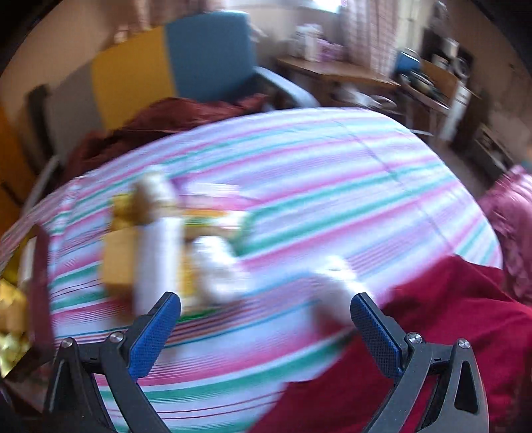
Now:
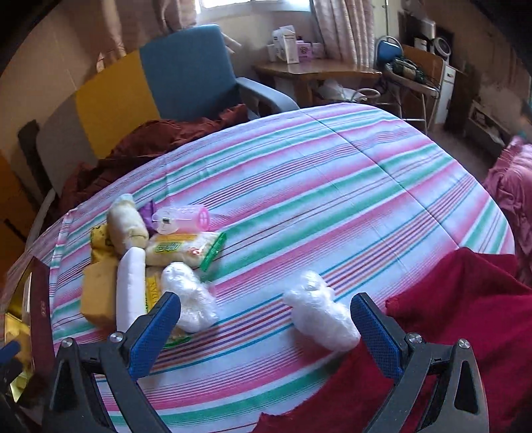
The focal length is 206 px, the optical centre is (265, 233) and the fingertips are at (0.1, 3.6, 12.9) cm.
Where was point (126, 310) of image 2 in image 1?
[154, 278]
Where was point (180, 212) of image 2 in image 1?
[212, 189]
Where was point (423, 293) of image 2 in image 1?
[422, 287]
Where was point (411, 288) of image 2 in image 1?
[412, 281]
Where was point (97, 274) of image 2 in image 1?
[119, 242]
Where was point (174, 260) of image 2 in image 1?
[203, 234]
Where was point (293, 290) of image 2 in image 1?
[316, 270]
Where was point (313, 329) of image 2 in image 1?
[332, 306]
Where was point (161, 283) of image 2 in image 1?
[190, 255]
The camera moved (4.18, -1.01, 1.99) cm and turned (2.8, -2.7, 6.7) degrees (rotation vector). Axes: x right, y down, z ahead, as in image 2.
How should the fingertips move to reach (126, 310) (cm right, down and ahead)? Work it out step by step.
In image 1: (154, 278)
Lens distortion: too large to triangulate
Depth ~ 14.4 cm
Right of the camera ~ -12.4 cm
Down from the camera ~ 6.8 cm
Offset = (right, down, depth) - fingertips = (-12.4, 6.8, 14.4) - (0.1, 3.6, 12.9) = (-12.5, 3.2, 1.5) cm
Would the fingertips close on that exact spot? no
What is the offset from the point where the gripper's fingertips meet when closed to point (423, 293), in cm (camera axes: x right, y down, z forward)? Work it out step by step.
In image 1: (422, 287)
Lens distortion: too large to triangulate
Depth ~ 14.2 cm
Right of the camera ~ 14.7 cm
Down from the camera ~ 5.6 cm
Offset = (right, down, depth) - fingertips = (14.7, 5.6, 14.2) - (0.1, 3.6, 12.9) = (14.6, 2.0, 1.3) cm
Would the fingertips close on that exact spot? no
